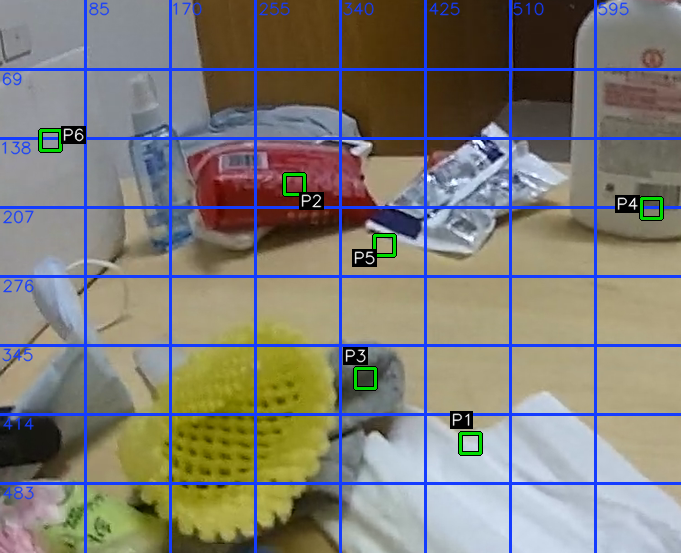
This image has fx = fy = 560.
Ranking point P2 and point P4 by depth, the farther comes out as point P2.
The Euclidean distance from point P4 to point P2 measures 0.214 meters.
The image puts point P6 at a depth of 0.334 meters.
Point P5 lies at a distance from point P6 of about 0.239 meters.
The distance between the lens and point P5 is 0.339 meters.
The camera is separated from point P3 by 0.192 meters.
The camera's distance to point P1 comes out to 0.184 meters.
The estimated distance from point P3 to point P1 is 0.043 meters.
